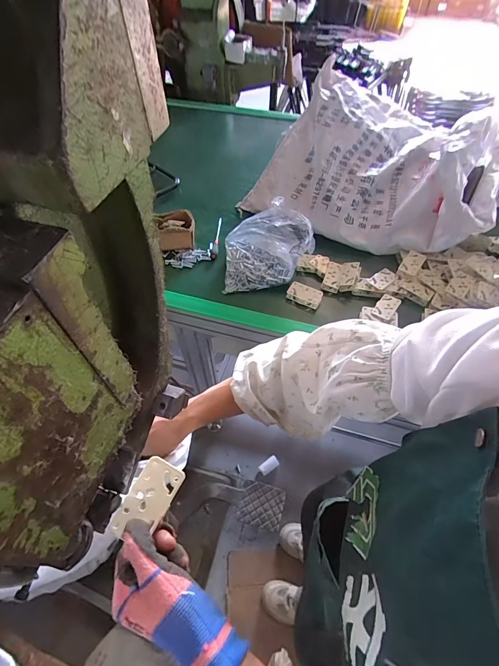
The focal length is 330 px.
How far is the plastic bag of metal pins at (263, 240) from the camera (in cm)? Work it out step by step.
Edge pixels: (275, 198), (275, 287)
Actual size ≈ 22.3 cm
Size in pixels = 287 − 198 = 89 px
Depth = focal length × actual size ÷ size in pixels = 330 × 22.3 ÷ 89 = 82.7 cm
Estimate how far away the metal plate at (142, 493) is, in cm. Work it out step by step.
Edge pixels: (164, 459), (118, 538)
Actual size ≈ 9.4 cm
Size in pixels = √((164 − 118)² + (538 − 459)²) = 91 px
Depth = focal length × actual size ÷ size in pixels = 330 × 9.4 ÷ 91 = 34.1 cm
